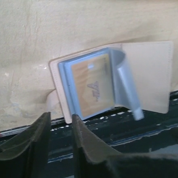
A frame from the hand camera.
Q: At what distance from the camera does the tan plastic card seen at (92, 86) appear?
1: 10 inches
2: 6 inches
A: 1
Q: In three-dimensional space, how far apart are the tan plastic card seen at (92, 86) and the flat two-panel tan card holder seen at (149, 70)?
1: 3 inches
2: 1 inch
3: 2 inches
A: 1
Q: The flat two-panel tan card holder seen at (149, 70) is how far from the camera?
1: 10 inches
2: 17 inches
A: 1
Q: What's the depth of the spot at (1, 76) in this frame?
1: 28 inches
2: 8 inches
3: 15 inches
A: 2
